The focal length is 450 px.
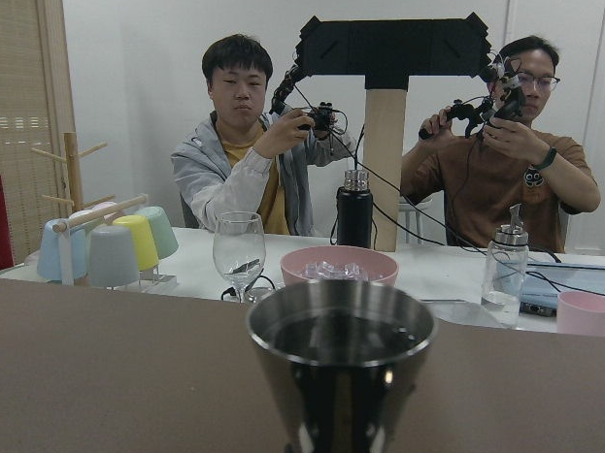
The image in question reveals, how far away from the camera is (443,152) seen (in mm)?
1495

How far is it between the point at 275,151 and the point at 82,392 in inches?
31.78

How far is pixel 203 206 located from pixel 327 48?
21.49 inches

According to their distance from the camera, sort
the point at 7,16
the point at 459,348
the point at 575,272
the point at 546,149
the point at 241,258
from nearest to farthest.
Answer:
1. the point at 459,348
2. the point at 241,258
3. the point at 575,272
4. the point at 546,149
5. the point at 7,16

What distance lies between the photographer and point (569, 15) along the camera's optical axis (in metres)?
2.087

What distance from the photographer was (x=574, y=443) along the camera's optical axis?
0.337 metres

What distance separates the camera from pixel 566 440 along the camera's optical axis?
1.111 ft

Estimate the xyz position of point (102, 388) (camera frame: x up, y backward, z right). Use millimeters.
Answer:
(-142, -393, -175)

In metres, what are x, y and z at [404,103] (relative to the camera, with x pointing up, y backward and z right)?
(0.288, -1.054, 0.238)

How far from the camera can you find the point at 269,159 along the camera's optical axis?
44.56 inches

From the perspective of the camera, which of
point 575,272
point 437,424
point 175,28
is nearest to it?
point 437,424

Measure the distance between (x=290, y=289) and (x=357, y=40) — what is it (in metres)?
0.921

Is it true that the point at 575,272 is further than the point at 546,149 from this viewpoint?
No

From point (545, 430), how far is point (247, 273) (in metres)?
0.403

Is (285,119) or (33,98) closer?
(285,119)

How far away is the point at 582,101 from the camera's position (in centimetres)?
215.6

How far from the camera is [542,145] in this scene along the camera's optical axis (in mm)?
1083

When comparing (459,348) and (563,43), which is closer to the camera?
(459,348)

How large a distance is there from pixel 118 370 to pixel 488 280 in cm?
55.9

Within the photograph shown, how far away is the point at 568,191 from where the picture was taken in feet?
3.958

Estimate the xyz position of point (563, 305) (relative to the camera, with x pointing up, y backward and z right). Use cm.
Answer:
(-11.2, -64.5, 37.3)

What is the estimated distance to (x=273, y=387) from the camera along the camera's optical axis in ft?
0.656

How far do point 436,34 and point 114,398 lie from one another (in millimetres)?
954
